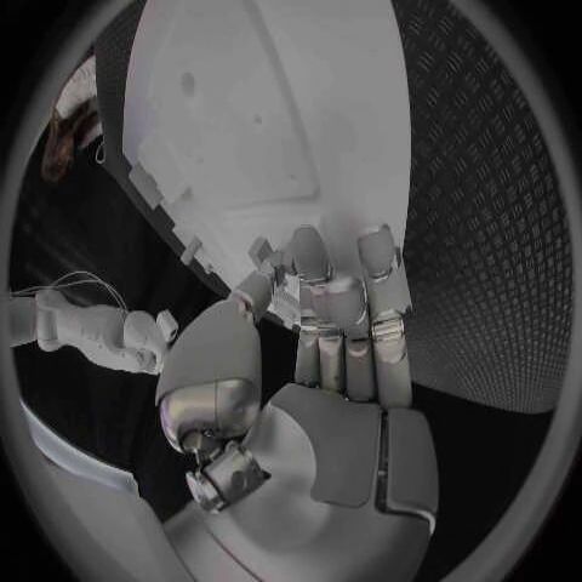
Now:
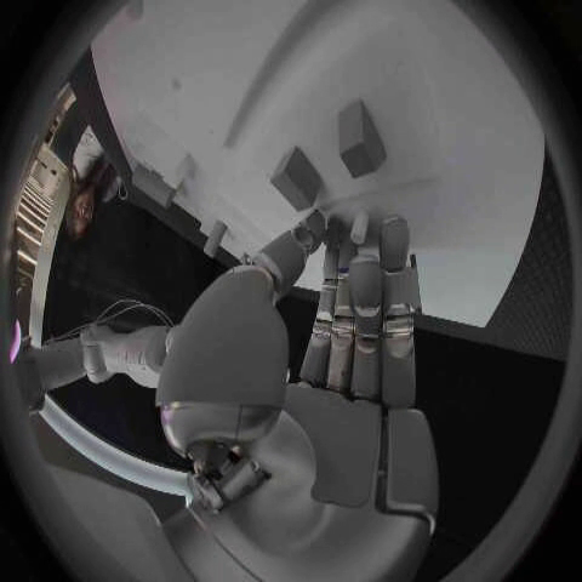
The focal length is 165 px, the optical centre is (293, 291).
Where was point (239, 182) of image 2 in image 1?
[223, 225]
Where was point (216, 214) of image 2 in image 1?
[195, 230]
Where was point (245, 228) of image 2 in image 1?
[217, 250]
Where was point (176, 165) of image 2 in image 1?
[178, 192]
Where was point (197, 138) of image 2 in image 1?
[201, 186]
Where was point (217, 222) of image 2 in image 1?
[195, 237]
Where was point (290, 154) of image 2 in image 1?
[262, 240]
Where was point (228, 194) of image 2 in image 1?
[211, 225]
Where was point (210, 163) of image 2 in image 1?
[205, 203]
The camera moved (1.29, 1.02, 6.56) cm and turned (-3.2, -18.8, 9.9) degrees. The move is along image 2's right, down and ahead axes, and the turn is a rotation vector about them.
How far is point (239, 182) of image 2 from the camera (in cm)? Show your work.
In image 1: (223, 225)
Lens distortion: too large to triangulate
Depth by eye ≈ 11.5 cm
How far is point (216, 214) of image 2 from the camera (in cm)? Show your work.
In image 1: (195, 230)
Lens distortion: too large to triangulate
Depth by eye ≈ 16.9 cm
